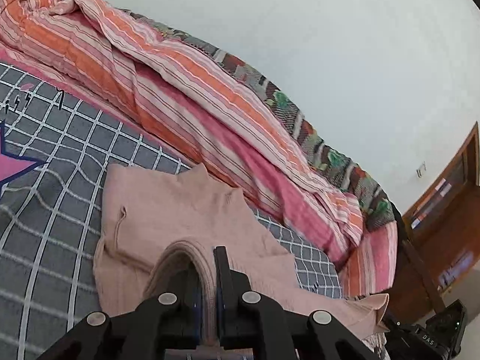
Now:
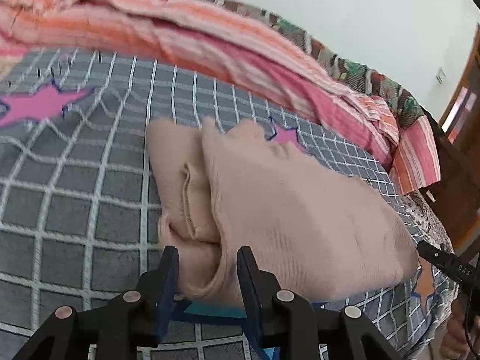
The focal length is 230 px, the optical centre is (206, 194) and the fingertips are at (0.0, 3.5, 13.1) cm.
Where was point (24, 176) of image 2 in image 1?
out of view
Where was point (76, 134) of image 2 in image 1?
[4, 242]
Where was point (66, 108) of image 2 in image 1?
[0, 191]
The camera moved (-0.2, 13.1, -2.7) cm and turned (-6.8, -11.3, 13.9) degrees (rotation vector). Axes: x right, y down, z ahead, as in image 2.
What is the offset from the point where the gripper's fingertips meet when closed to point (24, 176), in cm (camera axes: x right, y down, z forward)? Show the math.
Match in image 1: out of view, so can't triangulate
Depth by eye ≈ 15.5 cm
Right of the camera ≈ -16.1 cm
Down from the camera ≈ -1.6 cm
From the fingertips = (right, down, depth) − fingertips = (-16.1, -1.6, 15.5) − (0.0, 3.5, 13.1) = (-16.1, -5.1, 2.4) cm
Would closing now pinch that exact spot? no
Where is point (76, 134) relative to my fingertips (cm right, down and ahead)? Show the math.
Match in image 1: (4, 242)
Lens distortion: too large to triangulate
Depth by eye ≈ 21.8 cm
Right of the camera ≈ -14.3 cm
Down from the camera ≈ -6.6 cm
From the fingertips = (right, down, depth) − fingertips = (-14.3, -6.6, 21.8) − (0.0, 3.5, 13.1) = (-14.3, -10.1, 8.7) cm
Would closing now pinch that exact spot? no
